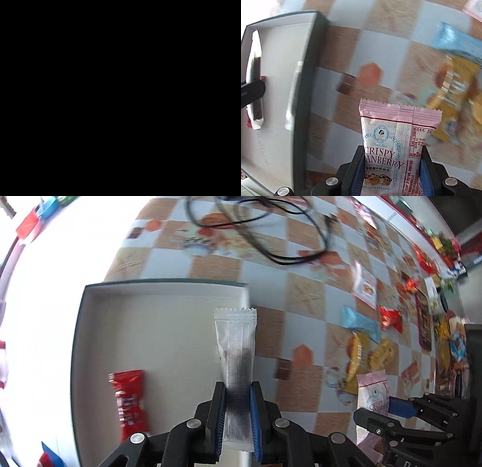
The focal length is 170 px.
The surface at (359, 91) sits 22.4 centimetres from the camera.
The distance from the camera to the golden-brown packet at (455, 93) is 17.0 centimetres.
Of the pair the pink cranberry crisp packet at (398, 139) and the light blue packet at (469, 50), the one farther out is the light blue packet.
Looking at the surface at (473, 55) and the surface at (329, 113), the camera sits closer to the surface at (473, 55).
The depth of the surface at (388, 194) is 10.2 centimetres.
In camera coordinates, the surface at (367, 90) has a depth of 22.0 centimetres.
